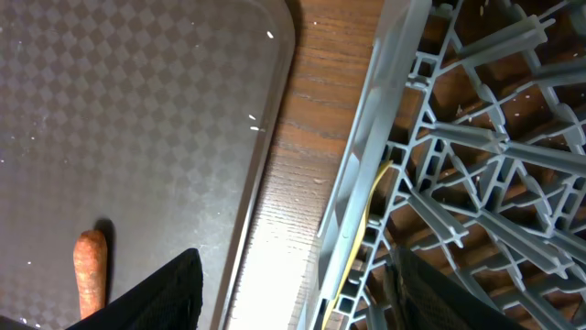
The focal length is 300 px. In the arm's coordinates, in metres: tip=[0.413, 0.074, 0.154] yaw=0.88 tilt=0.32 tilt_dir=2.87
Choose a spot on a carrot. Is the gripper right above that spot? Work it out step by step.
Carrot: at (90, 276)
Going straight down, the gripper lands at: (316, 178)
Gap right in the picture ~ -0.211 m
Gap up in the picture ~ -0.096 m
Picture right, in the arm's axes = (cos(yaw), sin(yaw)) = (cos(0.88), sin(0.88)) = (0.637, 0.771)
Picture up, in the arm's axes = (-sin(yaw), cos(yaw)) = (-0.771, 0.637)
Move = gap right * picture right + gap up * picture up = -0.211 * (0.637, 0.771) + (-0.096) * (-0.771, 0.637) = (-0.060, -0.224) m
New position = tip + move = (0.413, 0.074) + (-0.060, -0.224) = (0.353, -0.150) m
Distance to move = sqrt((-0.060)**2 + (-0.224)**2) = 0.232 m
Lined up (within 0.02 m)? 0.232 >= 0.02, so no
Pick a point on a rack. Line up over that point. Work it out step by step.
Rack: at (476, 156)
Going straight down, the gripper lands at: (316, 178)
Gap right in the picture ~ 0.119 m
Gap up in the picture ~ 0.023 m
Picture right, in the arm's axes = (cos(yaw), sin(yaw)) = (cos(0.88), sin(0.88)) = (0.637, 0.771)
Picture up, in the arm's axes = (-sin(yaw), cos(yaw)) = (-0.771, 0.637)
Move = gap right * picture right + gap up * picture up = 0.119 * (0.637, 0.771) + 0.023 * (-0.771, 0.637) = (0.058, 0.106) m
New position = tip + move = (0.413, 0.074) + (0.058, 0.106) = (0.471, 0.180) m
Distance to move = sqrt(0.058**2 + 0.106**2) = 0.121 m
Already lined up (within 0.02 m)? 0.121 >= 0.02, so no
